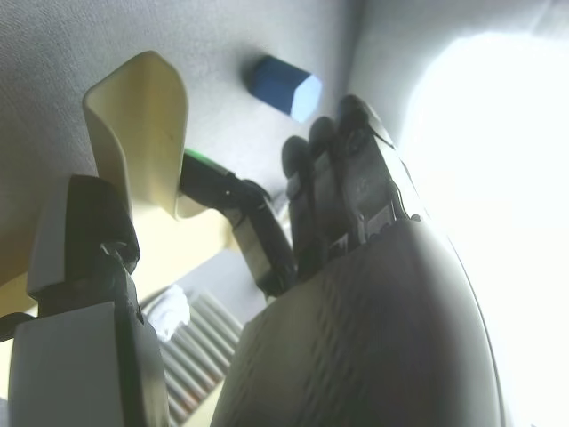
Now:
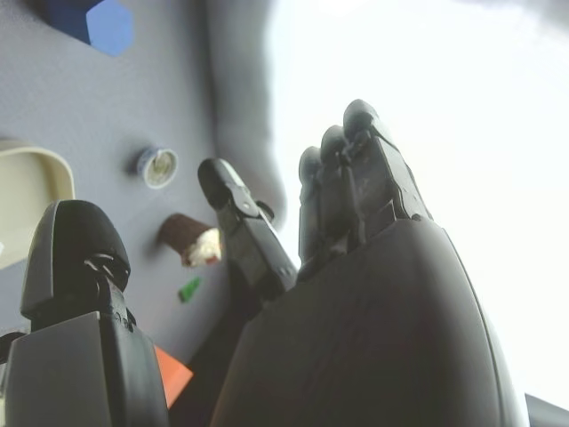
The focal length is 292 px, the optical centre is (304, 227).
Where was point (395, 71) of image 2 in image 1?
[550, 135]
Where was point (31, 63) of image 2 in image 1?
[231, 126]
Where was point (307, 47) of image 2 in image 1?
[453, 107]
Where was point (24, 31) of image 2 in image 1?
[233, 101]
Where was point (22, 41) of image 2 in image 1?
[230, 109]
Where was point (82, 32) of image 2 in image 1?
[284, 104]
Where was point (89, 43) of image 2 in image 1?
[288, 113]
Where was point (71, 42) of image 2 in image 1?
[259, 107]
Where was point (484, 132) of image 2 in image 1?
out of view
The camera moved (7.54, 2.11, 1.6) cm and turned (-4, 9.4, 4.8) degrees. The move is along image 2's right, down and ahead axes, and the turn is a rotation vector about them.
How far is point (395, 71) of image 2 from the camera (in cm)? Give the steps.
In image 1: (550, 135)
Lens distortion: small
Corrected for the turn = (550, 135) rotated by (4, -9.4, -4.8) degrees = (474, 107)
Shift in x = 474 - 395 = 79 px
Pixels from centre = 474 - 304 = 170 px
Depth = (focal length * move right - pixels from centre * move ahead) / shift = (292 * 7.54 - 170 * 1.6) / 79 = (2201.68 - 272) / 79 = 1929.68 / 79 = 24.4 cm
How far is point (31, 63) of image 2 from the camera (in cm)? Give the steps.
In image 1: (231, 126)
Lens distortion: too large to triangulate
Depth by eye ~ 17.0 cm
